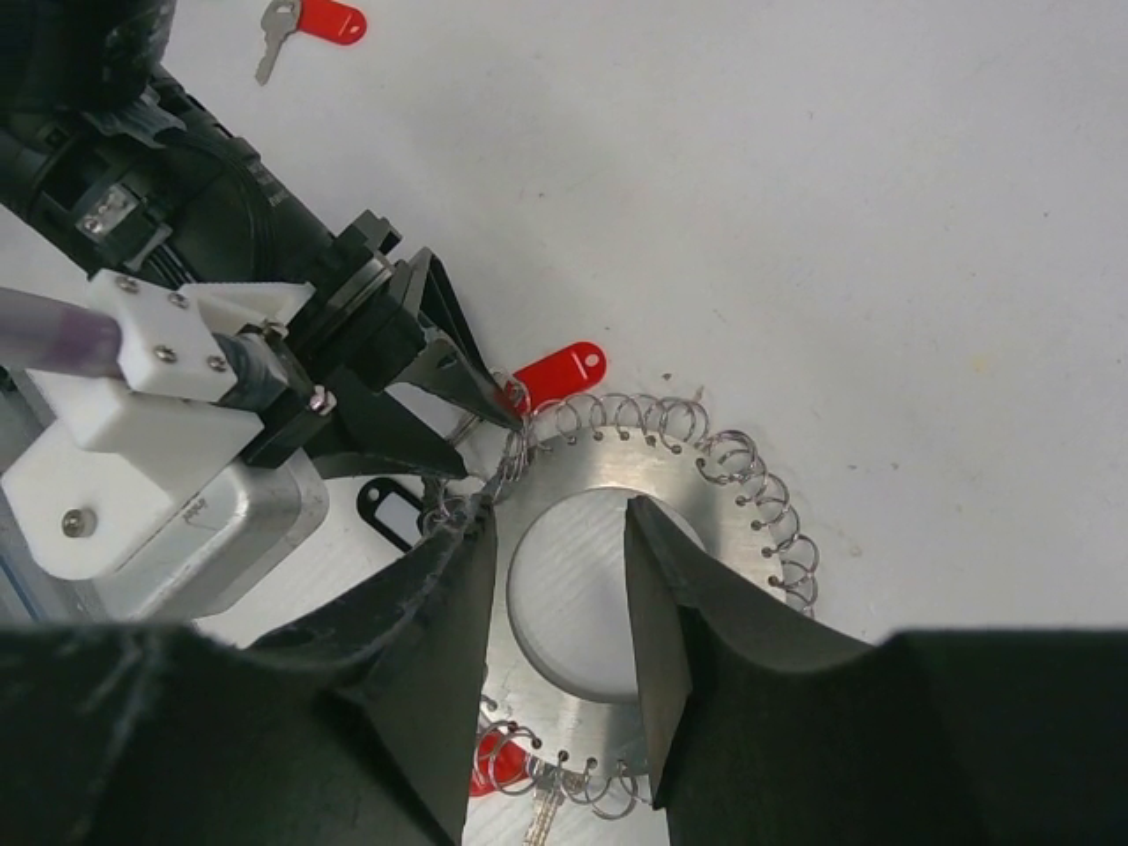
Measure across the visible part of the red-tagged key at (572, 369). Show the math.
Actual size ≈ 3.8 cm
Edges: (525, 387), (605, 358)
Size in pixels = √((605 − 525)² + (387 − 358)²) = 85 px
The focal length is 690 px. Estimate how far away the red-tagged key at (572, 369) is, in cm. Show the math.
Distance = focal length × actual size ÷ size in pixels = 690 × 3.8 ÷ 85 = 30.8 cm
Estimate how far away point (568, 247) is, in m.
0.324
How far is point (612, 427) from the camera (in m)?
0.300
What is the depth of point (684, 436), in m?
0.295
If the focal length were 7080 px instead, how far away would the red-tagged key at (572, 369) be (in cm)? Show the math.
Distance = focal length × actual size ÷ size in pixels = 7080 × 3.8 ÷ 85 = 316.5 cm
